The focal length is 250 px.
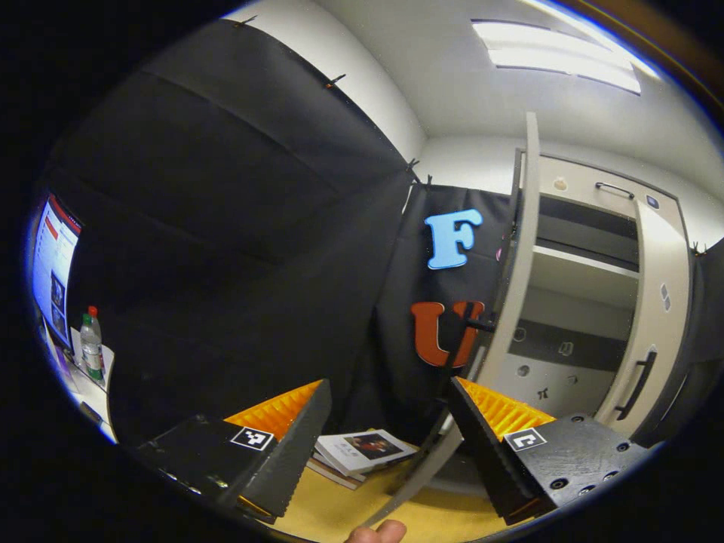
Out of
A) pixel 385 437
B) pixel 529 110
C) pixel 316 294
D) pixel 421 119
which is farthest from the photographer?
pixel 421 119

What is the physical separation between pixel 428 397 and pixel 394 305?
528 mm

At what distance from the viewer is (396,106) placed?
5.354 ft

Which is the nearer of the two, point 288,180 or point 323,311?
point 288,180

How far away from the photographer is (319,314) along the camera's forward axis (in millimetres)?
897

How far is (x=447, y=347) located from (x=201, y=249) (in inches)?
39.88

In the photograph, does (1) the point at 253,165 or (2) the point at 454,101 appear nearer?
(1) the point at 253,165

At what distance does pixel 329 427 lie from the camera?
0.919 metres

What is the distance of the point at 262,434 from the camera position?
70 millimetres

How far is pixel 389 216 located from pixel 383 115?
1.137 meters

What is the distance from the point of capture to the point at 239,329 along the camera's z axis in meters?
0.654

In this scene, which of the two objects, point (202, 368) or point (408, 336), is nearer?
point (202, 368)

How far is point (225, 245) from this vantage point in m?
0.587

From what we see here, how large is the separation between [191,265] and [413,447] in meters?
0.895

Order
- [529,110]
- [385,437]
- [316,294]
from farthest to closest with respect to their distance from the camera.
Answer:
[529,110] → [316,294] → [385,437]

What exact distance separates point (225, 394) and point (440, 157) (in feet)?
8.412

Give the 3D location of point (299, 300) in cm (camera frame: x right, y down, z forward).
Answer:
(-21.9, 11.1, 81.7)

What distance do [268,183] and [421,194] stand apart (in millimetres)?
968

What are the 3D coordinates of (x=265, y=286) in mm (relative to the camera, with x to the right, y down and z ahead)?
(-301, 49, 713)

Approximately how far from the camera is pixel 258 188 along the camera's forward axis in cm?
60.2

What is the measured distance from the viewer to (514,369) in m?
0.496

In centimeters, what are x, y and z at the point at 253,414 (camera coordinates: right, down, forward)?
(-5.7, 7.8, 9.1)

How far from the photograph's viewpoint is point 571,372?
0.405 m
